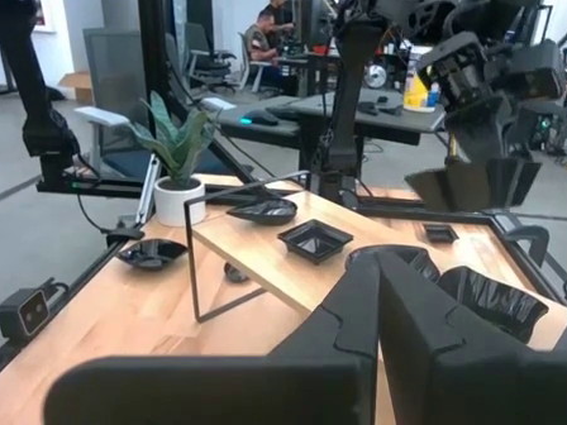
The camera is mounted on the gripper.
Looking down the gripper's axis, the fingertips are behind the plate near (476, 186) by 26 cm.
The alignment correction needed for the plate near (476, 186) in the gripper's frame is 12 cm right and 7 cm down.
